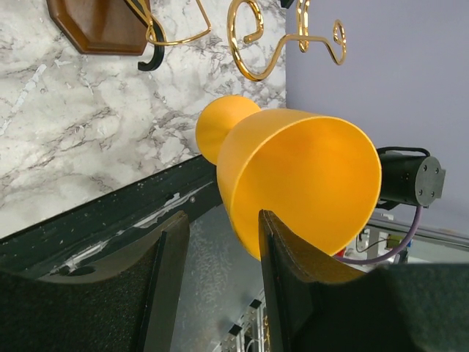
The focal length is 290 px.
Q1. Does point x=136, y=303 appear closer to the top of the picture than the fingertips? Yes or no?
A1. No.

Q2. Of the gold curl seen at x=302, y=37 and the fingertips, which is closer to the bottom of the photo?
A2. The fingertips.

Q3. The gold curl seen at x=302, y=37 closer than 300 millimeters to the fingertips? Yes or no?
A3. Yes.

